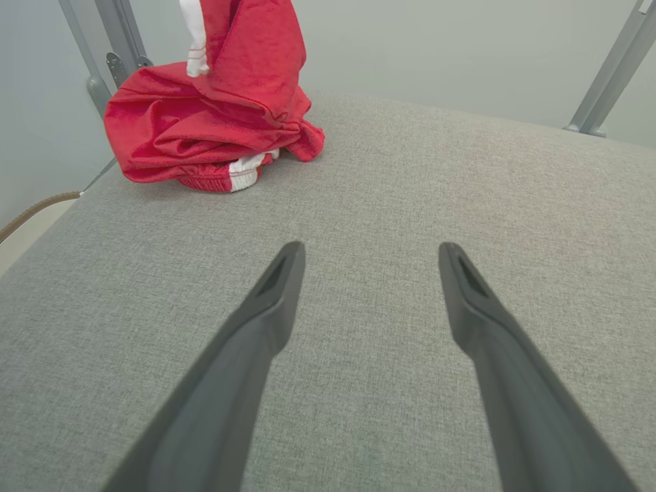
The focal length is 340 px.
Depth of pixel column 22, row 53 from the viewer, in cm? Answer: Approximately 53.4 centimeters.
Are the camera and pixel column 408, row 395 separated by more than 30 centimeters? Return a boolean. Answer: False
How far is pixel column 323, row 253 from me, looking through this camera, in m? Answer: Approximately 0.248 meters.
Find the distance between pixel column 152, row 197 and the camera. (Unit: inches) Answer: Approximately 11.7 inches.
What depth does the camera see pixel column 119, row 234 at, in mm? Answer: Approximately 270 millimeters.
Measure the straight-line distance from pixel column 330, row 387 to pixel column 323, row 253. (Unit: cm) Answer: Approximately 9.3 centimeters.
